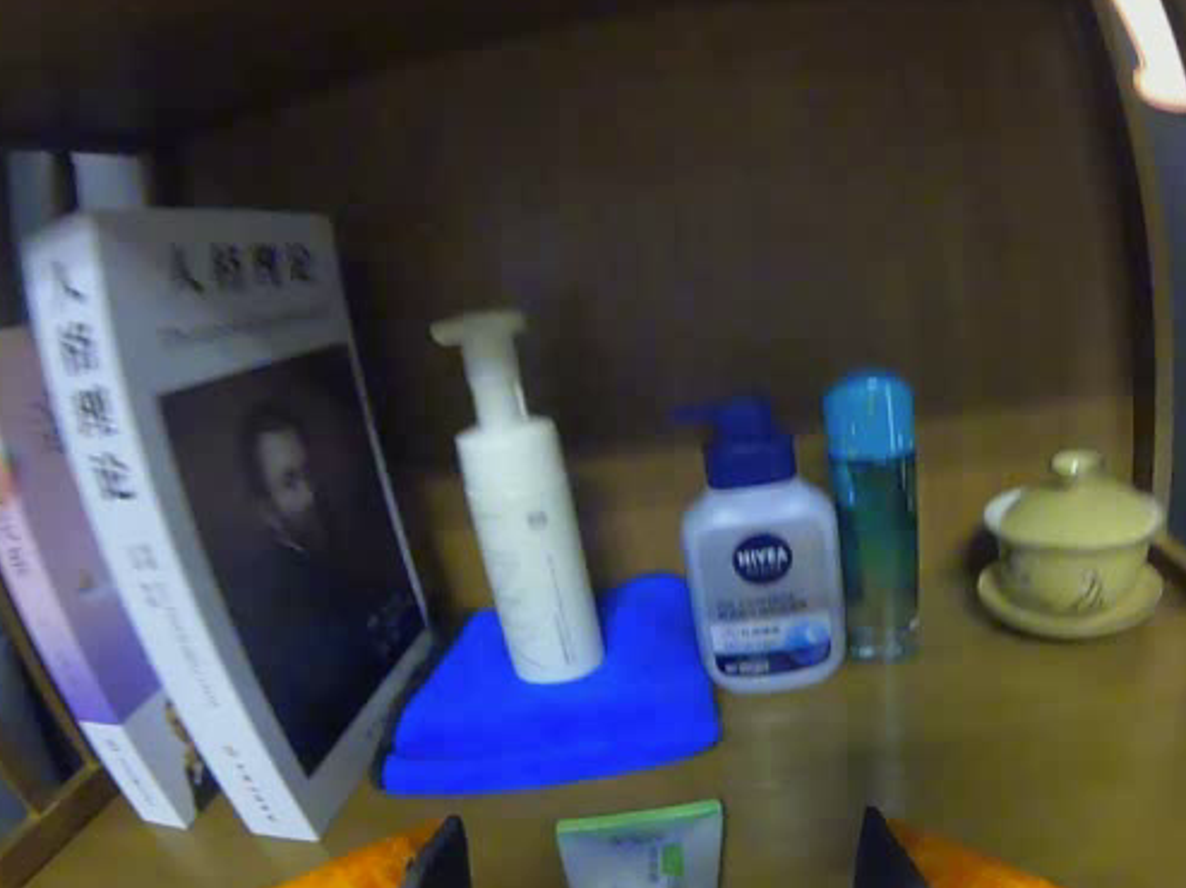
### gripper aperture needed for the small white bottle seen at (767, 596) (inches)?
2.3 inches.

### For the log: distance between the blue-capped bottle seen at (863, 399) and the blue cloth seen at (500, 735) (inches)?
8.0 inches.

